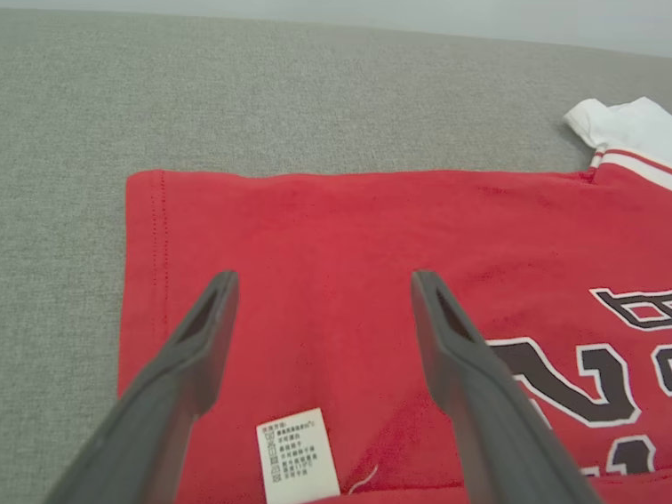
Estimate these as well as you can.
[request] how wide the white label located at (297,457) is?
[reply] Approximately 2.5 cm.
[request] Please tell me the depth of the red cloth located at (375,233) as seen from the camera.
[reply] Approximately 21.8 cm.
